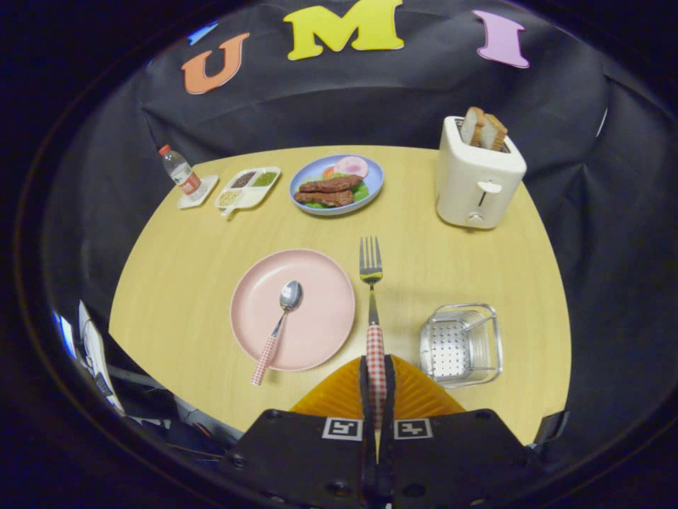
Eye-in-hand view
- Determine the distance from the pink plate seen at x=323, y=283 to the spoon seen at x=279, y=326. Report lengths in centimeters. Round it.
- 10 cm
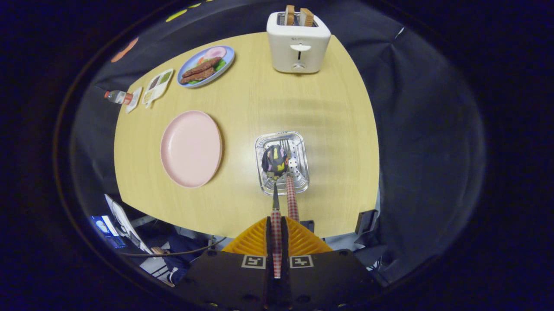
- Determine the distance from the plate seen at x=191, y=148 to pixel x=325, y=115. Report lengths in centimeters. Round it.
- 35 cm
